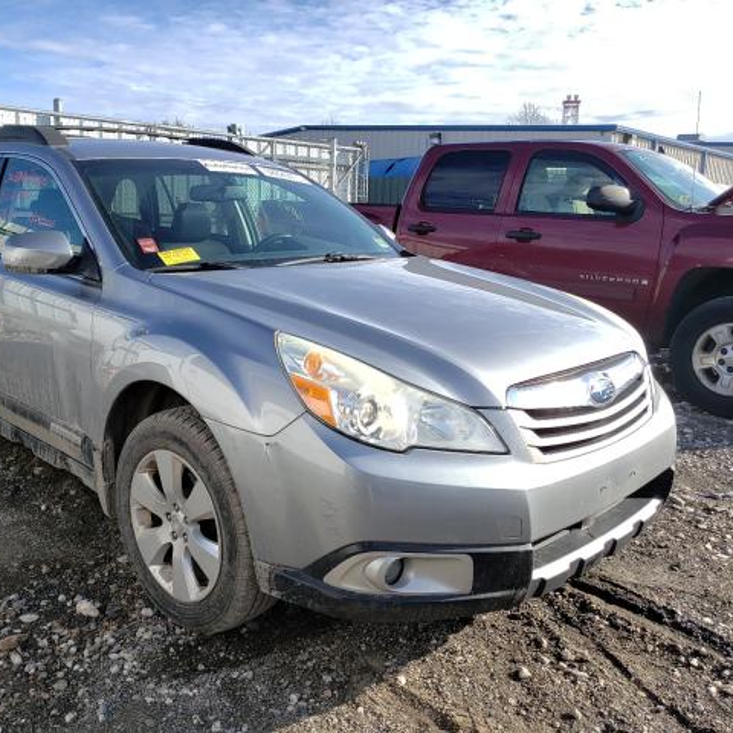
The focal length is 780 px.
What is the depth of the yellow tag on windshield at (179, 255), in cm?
317.2
